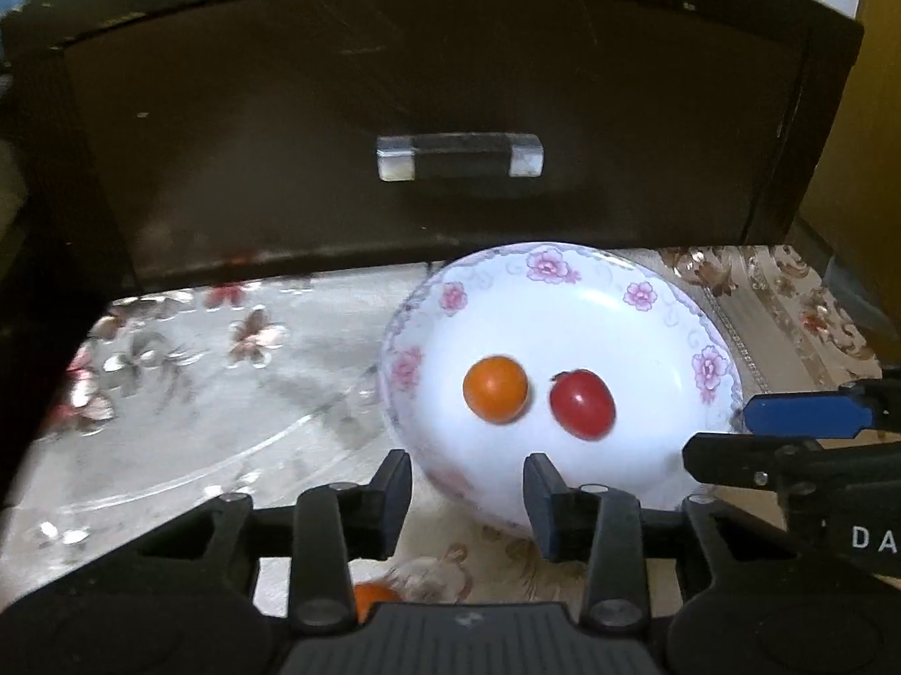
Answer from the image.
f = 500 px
Q1. Which side edge, left or right, would the patterned cloth at pixel (192,394) leave the frame through if it took the shortest horizontal path out?
A. right B. left
A1. B

Q2. A person stands in front of the camera, facing it. Which of their hands, left or right, is nearer to the patterned cloth at pixel (192,394)?
A. left B. right
A2. B

